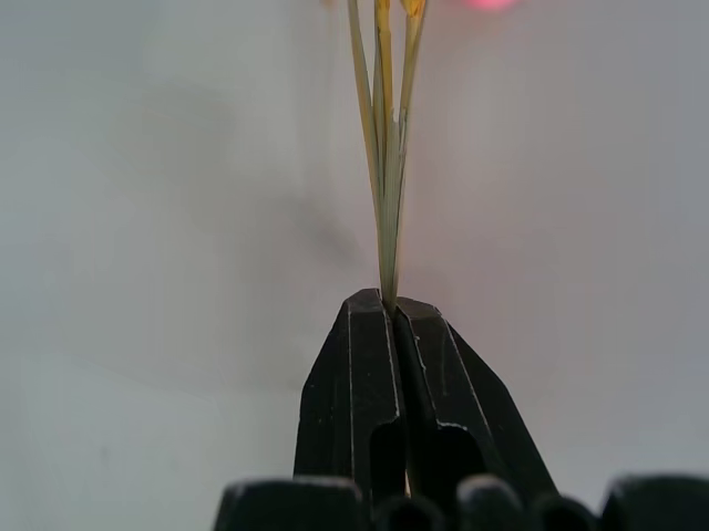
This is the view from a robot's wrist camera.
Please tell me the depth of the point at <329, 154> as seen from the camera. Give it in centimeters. 12.8
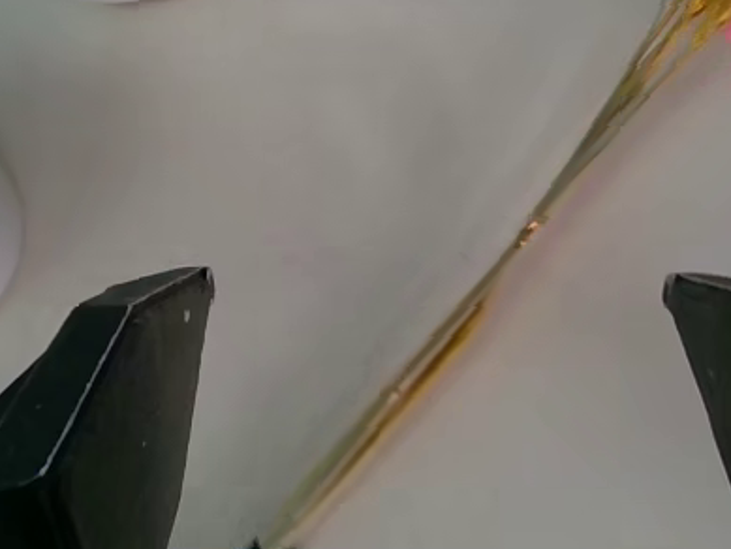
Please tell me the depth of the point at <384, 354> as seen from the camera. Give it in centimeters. 21.9
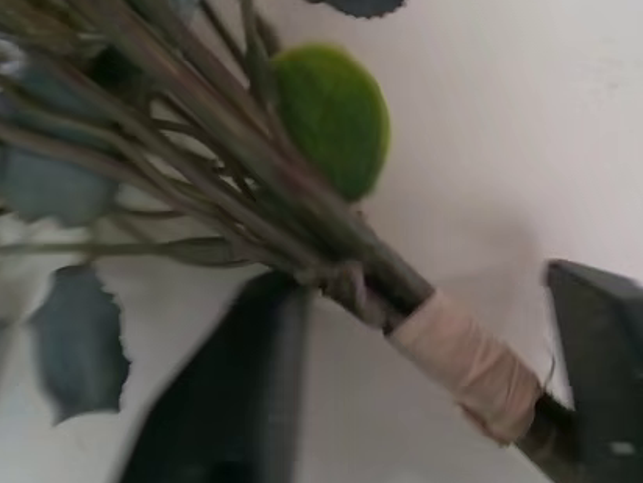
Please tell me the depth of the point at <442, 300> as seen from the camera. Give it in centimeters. 9.0
